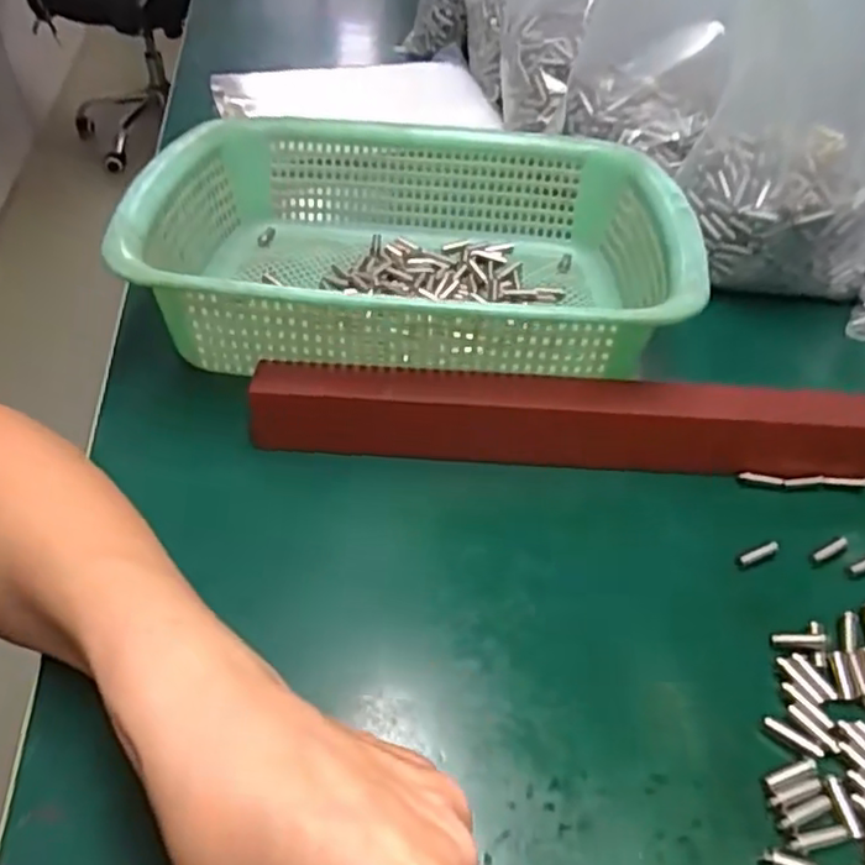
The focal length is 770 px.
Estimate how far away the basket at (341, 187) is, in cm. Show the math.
Endpoints: (101, 247), (706, 247)
True span: about 35.7 cm
Span in the image = 706 - 101 = 605 px
Depth = focal length * true span / span in the image = 770 * 35.7 / 605 = 45.4 cm
